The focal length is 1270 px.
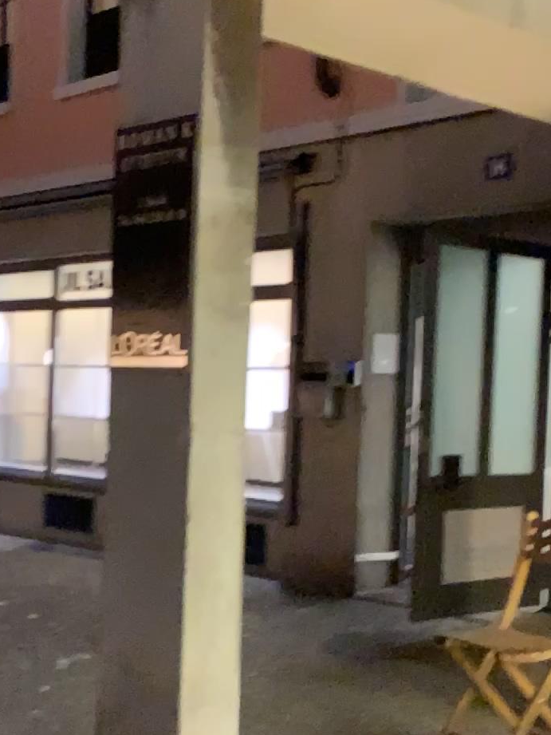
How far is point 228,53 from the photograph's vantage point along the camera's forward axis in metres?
3.31

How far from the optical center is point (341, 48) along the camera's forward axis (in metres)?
3.93

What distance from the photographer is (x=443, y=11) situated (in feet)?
11.7

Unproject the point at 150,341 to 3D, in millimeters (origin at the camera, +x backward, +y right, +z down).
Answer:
(-3210, -316, -66)

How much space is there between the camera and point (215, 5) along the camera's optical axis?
3.27 metres

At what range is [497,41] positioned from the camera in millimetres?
3798

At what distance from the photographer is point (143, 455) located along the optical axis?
127 inches

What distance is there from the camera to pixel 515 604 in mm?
4850

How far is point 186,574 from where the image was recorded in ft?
10.6

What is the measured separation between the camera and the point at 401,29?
374 cm
